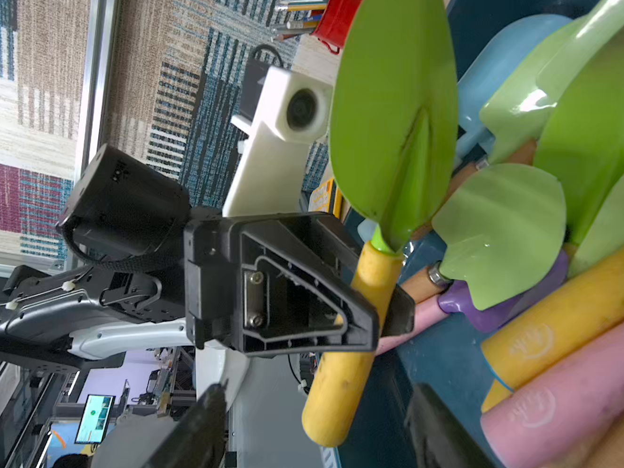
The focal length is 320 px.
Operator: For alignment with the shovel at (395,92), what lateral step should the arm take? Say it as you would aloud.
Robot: three centimetres to the right
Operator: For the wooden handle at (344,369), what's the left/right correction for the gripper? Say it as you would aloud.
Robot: one centimetre to the right
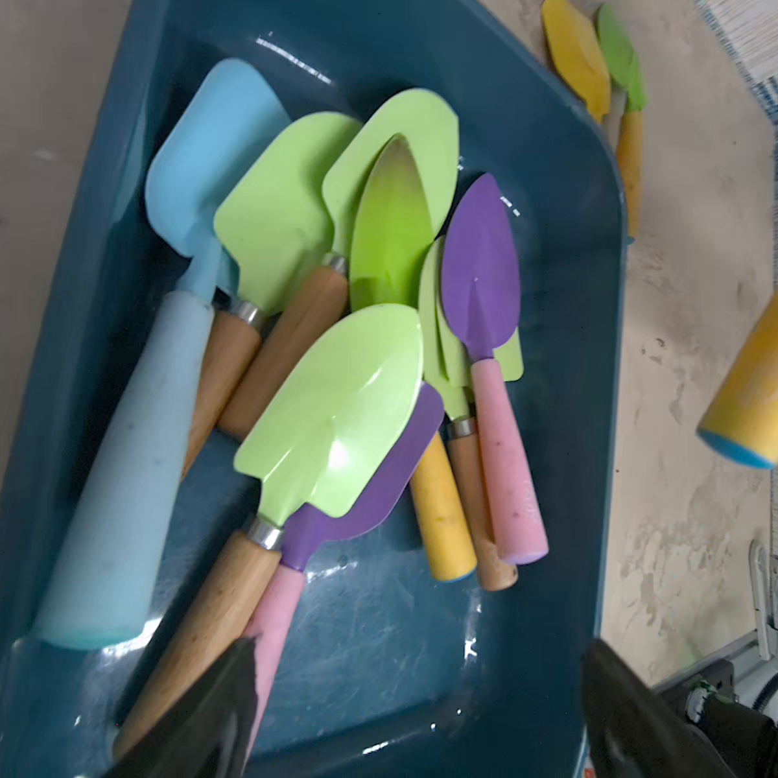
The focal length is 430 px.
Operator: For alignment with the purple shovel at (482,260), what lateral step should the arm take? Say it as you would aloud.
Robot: three centimetres to the right
